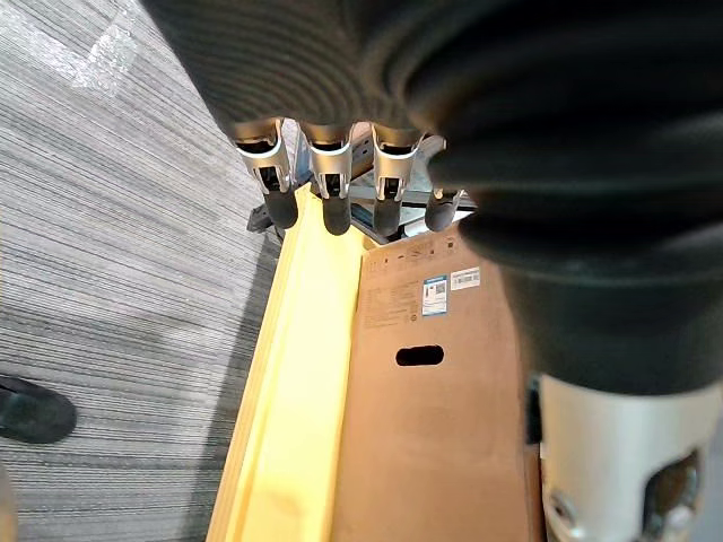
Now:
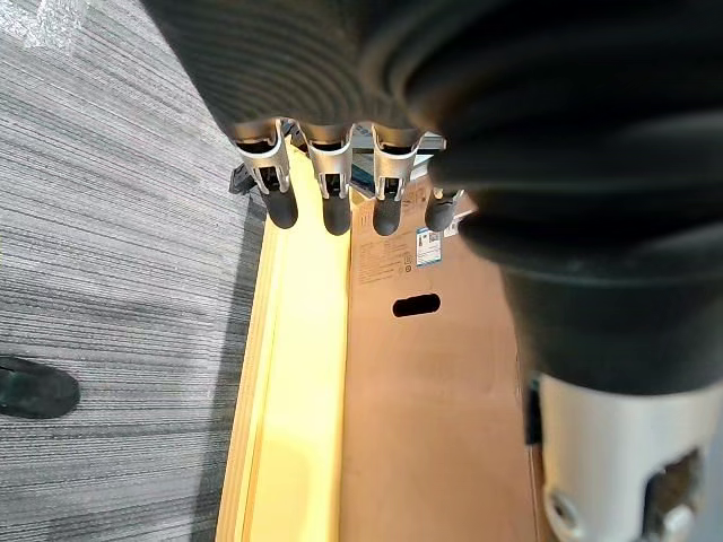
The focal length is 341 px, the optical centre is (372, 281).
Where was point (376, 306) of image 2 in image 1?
[380, 353]
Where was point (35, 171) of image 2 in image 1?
[66, 199]
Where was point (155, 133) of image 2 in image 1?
[183, 172]
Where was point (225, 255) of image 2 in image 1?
[236, 290]
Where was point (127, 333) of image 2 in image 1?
[130, 361]
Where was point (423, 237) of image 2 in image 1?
[429, 288]
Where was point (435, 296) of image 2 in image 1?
[439, 348]
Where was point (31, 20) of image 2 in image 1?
[81, 63]
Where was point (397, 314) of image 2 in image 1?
[399, 363]
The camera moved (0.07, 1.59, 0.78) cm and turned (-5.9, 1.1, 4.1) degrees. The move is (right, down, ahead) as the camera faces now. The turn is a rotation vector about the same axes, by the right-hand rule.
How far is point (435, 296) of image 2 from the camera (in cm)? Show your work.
Match in image 1: (439, 348)
Lens distortion: small
With the camera's turn undone = (439, 348) rotated by (5.9, -1.1, -4.1) degrees = (435, 307)
Parallax in y = 307 - 296 = 11 px
Pixels from centre = 307 - 281 = 26 px
Depth = (focal length × move down - pixels from centre × move ahead) / parallax = (341 × 1.59 - 26 × 0.78) / 11 = (542.19 - 20.28) / 11 = 521.91 / 11 = 47.4 cm
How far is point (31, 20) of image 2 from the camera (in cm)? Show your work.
Match in image 1: (81, 63)
Lens distortion: too large to triangulate
Estimated depth ≈ 47.8 cm
